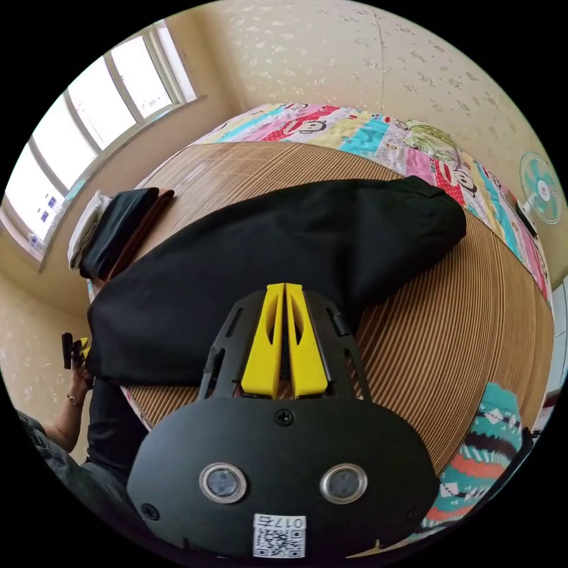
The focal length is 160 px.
Q1. Between pixel (273, 157) and pixel (376, 338), what's the distance? (Unit: meters)
A1. 0.543

Q2. Between pixel (418, 304) and pixel (299, 181), what's the distance? (Unit: meters)
A2. 0.357

Q3. Between pixel (385, 333) and pixel (152, 177), what's the distance? (Unit: meters)
A3. 1.156

Q4. Pixel (376, 338) closer than pixel (310, 163)?
A4. yes

Q5. Less than 0.1 meters between the lens and pixel (418, 304)?
A5. no

Q6. How far off is pixel (152, 177) from whoever took this picture? (Unit: meters)
A6. 0.596

